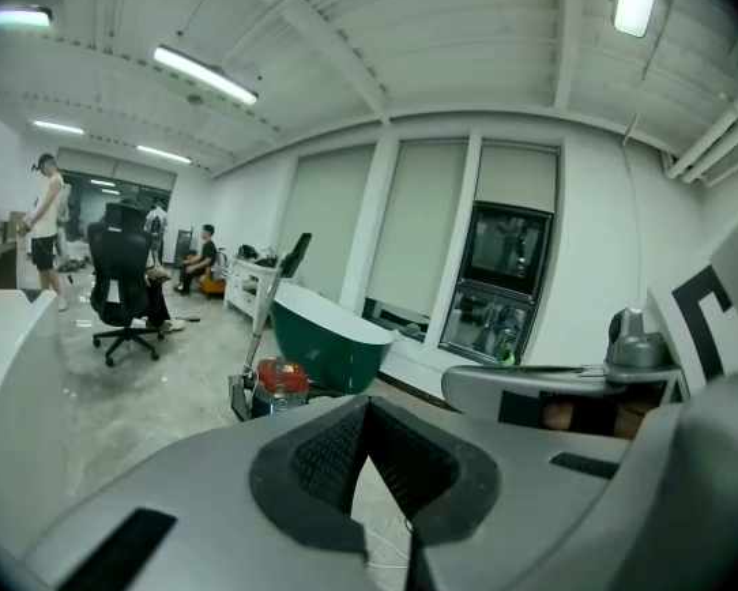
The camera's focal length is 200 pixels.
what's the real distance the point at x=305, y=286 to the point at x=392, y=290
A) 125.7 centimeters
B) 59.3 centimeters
A
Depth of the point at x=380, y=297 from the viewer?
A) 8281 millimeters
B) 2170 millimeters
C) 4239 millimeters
B
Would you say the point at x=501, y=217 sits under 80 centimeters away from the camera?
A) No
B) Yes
A
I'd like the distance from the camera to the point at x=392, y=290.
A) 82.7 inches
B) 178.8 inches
A
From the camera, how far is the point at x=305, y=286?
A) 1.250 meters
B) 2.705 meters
B
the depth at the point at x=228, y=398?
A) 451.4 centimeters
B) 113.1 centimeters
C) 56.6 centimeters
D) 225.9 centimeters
B
